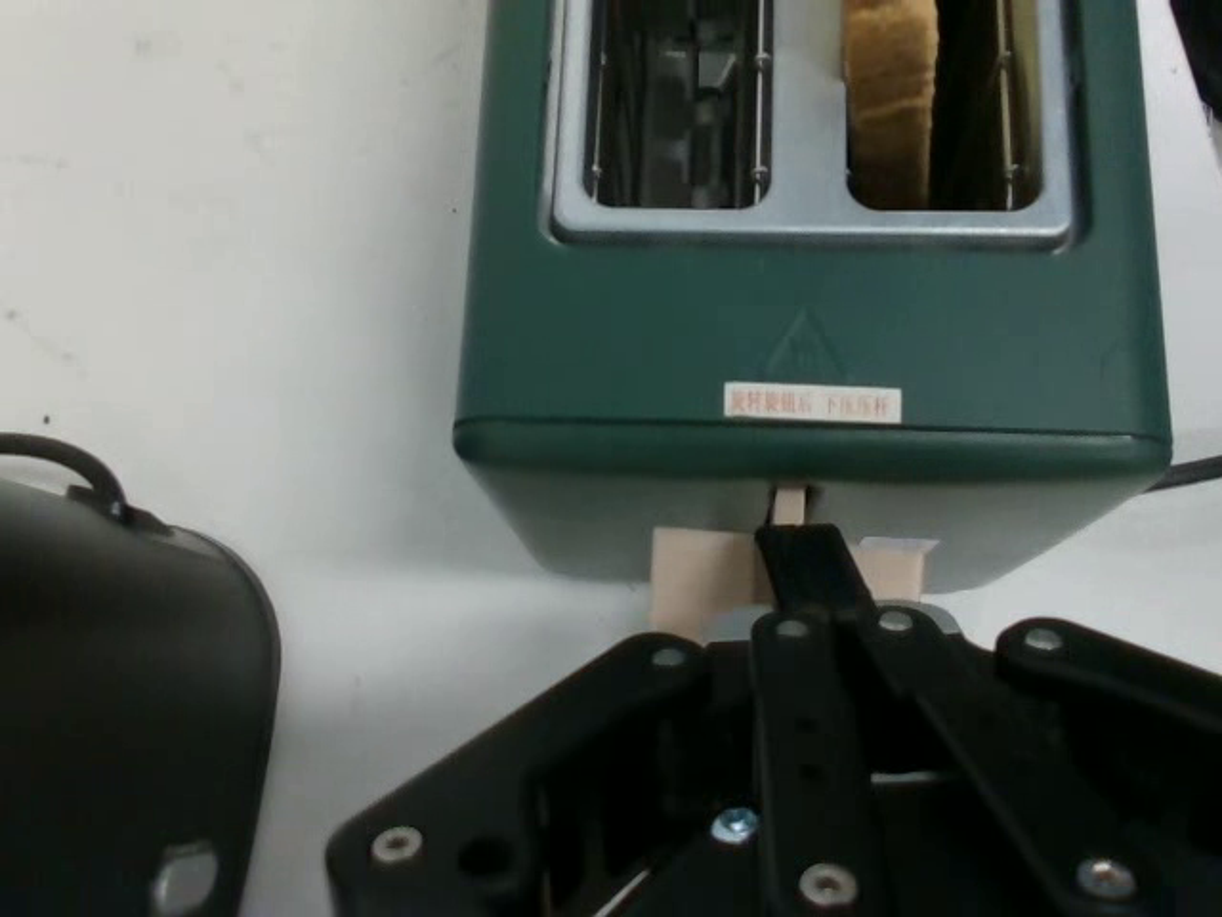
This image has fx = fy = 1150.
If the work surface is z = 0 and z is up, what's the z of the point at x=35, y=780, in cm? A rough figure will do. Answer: 12
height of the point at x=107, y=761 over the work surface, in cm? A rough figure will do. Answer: 9
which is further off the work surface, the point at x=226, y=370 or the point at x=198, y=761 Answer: point at x=198, y=761
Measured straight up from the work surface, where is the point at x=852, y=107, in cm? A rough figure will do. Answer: 15
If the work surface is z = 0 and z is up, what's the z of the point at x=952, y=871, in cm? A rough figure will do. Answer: 24
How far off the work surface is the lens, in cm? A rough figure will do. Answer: 35
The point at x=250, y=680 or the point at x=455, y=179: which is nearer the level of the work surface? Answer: point at x=455, y=179
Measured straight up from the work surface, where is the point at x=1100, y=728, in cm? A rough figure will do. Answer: 21
